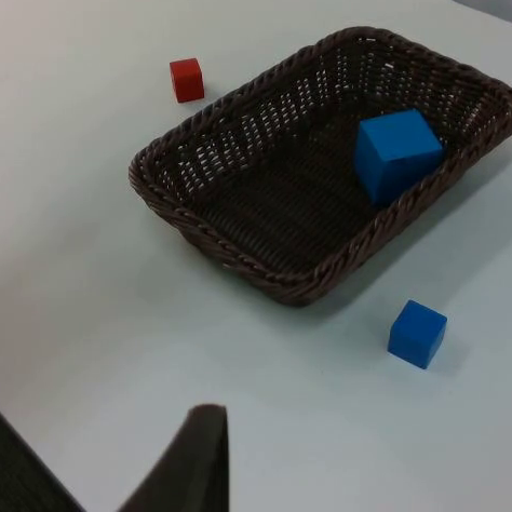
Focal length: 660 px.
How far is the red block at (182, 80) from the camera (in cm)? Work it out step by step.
Physical span ≈ 2.9 cm
Endpoints: (172, 82), (201, 77)
Span in pixels = √((201 - 172)² + (82 - 77)²) = 29 px
Distance = focal length × physical span / span in pixels = 660 × 2.9 / 29 = 66.0 cm
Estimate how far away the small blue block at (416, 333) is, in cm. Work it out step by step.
Physical span ≈ 3.9 cm
Endpoints: (404, 359), (429, 309)
Span in pixels = √((429 - 404)² + (359 - 309)²) = 56 px
Distance = focal length × physical span / span in pixels = 660 × 3.9 / 56 = 46.0 cm
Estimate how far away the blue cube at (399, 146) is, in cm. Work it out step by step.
Physical span ≈ 6.7 cm
Endpoints: (358, 173), (429, 127)
Span in pixels = √((429 - 358)² + (173 - 127)²) = 85 px
Distance = focal length × physical span / span in pixels = 660 × 6.7 / 85 = 52.0 cm
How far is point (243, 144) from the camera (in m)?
0.57
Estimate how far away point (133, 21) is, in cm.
78.5
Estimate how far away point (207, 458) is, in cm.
9.4
